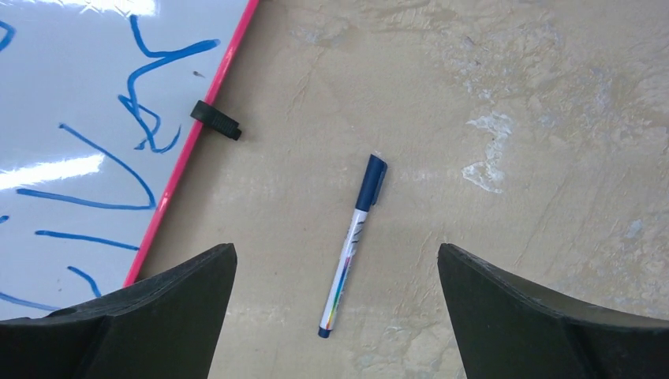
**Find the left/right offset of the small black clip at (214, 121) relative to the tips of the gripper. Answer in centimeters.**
My estimate is 8.6 cm left.

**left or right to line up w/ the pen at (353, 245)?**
Hmm, right.

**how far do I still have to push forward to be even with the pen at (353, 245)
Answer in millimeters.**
Roughly 68 mm.

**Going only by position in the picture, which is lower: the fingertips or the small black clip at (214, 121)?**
The fingertips are lower in the picture.

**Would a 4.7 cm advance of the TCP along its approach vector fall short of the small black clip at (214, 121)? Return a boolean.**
True

